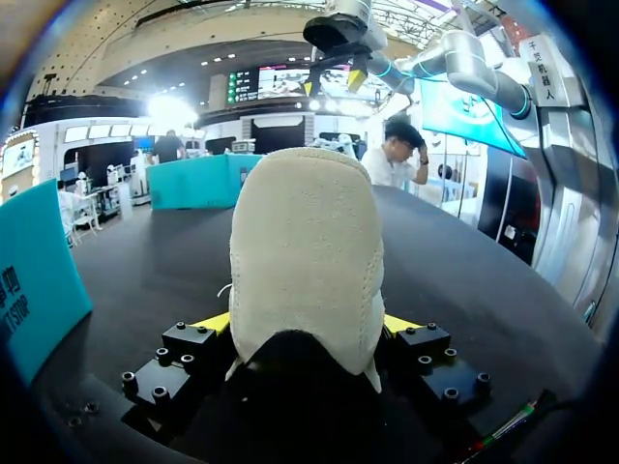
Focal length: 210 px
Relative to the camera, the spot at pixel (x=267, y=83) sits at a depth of 4.713 m.
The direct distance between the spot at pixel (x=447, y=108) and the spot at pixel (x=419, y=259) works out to 1.474 m.
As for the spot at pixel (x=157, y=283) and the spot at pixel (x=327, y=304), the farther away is the spot at pixel (x=157, y=283).
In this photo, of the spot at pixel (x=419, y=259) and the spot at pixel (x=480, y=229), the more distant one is the spot at pixel (x=480, y=229).
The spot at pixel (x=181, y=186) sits 0.475 m from the camera.
